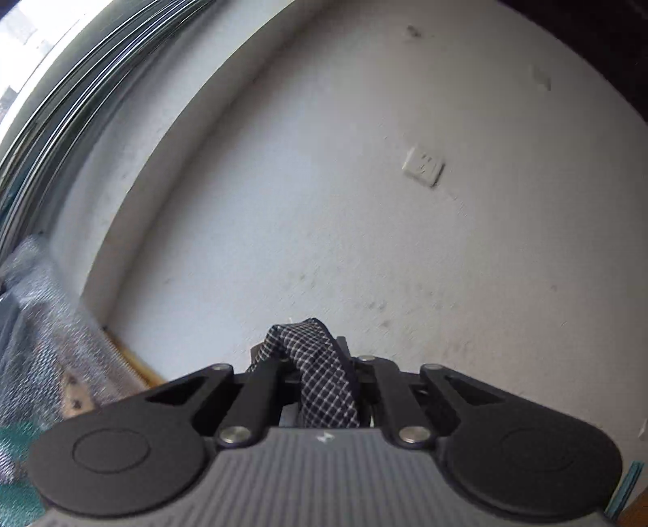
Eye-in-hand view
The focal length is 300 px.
The scene depth at the surface at column 457, row 174 is 68.6 cm.
The surface at column 273, row 126 appears at a camera distance of 70.7 cm.
The camera sees the surface at column 504, row 51 at a depth of 71.9 cm.
In camera coordinates, the surface at column 218, row 245 has a depth of 68.2 cm.
The distance between the camera and the surface at column 146, row 136 comes out to 54.5 cm.
The distance between the lens and the surface at column 209, row 304 is 67.0 cm.
Measured from the camera, the surface at column 205, row 344 is 66.3 cm away.
